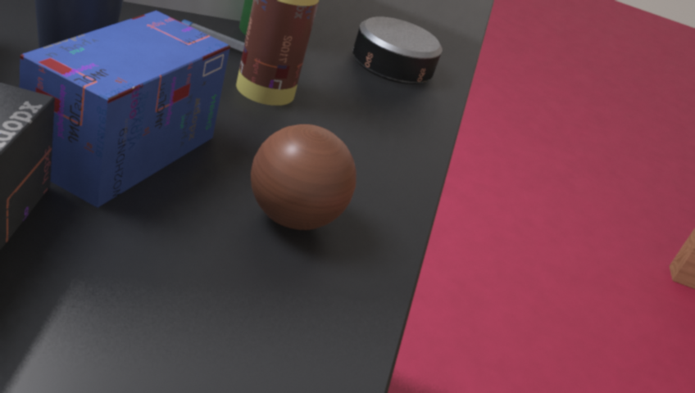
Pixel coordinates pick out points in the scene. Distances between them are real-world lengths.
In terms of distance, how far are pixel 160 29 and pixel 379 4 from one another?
0.447 metres

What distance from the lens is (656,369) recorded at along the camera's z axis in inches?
68.91

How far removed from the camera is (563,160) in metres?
2.556

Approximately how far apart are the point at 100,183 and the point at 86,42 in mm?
88

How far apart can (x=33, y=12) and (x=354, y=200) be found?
33.2 centimetres

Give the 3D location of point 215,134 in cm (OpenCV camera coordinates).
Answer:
(-9.7, -4.6, 54.1)

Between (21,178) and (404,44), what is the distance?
405mm

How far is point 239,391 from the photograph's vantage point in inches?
13.97

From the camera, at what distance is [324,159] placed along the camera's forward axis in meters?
0.435

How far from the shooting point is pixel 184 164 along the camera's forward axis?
49.9cm

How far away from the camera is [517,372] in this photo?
5.295 ft

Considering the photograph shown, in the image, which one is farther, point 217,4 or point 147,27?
point 217,4

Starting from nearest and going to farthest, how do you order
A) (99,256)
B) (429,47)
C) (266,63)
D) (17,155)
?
(17,155) → (99,256) → (266,63) → (429,47)

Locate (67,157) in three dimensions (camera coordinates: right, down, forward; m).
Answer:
(-0.165, -0.023, 0.429)

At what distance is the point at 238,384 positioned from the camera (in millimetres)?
358

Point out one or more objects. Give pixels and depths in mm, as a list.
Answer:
- ball [303,177]: 430 mm
- can [397,50]: 685 mm

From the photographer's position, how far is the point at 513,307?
1799 mm

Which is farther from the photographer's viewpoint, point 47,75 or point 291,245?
point 291,245
